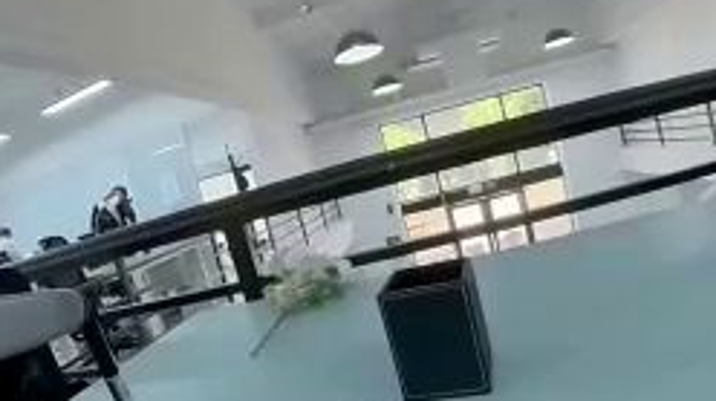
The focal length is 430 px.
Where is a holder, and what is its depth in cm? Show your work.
Position in the image: (437, 327)
Edge pixels: (388, 342), (487, 323)
Apparent size = √((487 − 388)² + (342 − 323)²) = 101 px
Real size ≈ 9.9 cm
Depth = focal length × real size ÷ apparent size = 430 × 9.9 ÷ 101 = 42.1 cm
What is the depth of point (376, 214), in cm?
761.4
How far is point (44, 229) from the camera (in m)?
5.93
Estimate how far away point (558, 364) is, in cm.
42.9
